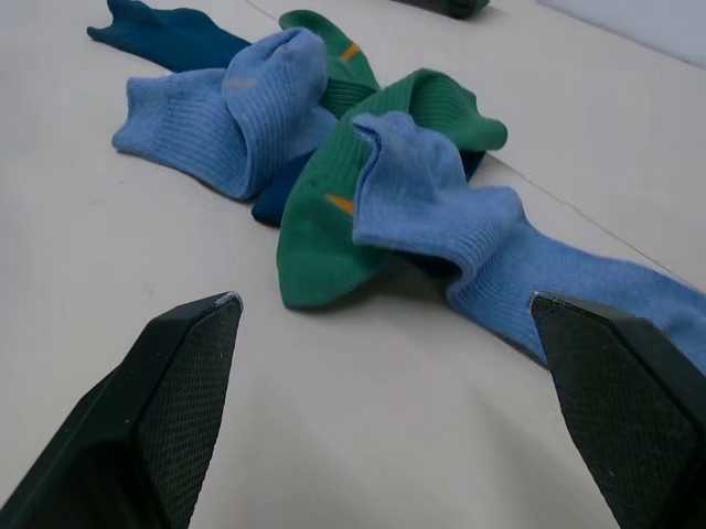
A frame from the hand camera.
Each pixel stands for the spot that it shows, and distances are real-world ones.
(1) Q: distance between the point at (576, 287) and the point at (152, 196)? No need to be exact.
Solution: Around 8 inches.
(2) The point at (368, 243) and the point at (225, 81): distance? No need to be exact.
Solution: Around 6 inches.
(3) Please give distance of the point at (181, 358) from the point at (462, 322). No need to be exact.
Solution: Around 5 inches.
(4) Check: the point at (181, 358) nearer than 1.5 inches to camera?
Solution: No.
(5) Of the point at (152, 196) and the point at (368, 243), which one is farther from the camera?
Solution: The point at (152, 196).
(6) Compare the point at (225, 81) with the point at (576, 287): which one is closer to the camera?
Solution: The point at (576, 287).
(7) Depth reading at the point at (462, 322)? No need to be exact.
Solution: Around 7 inches.
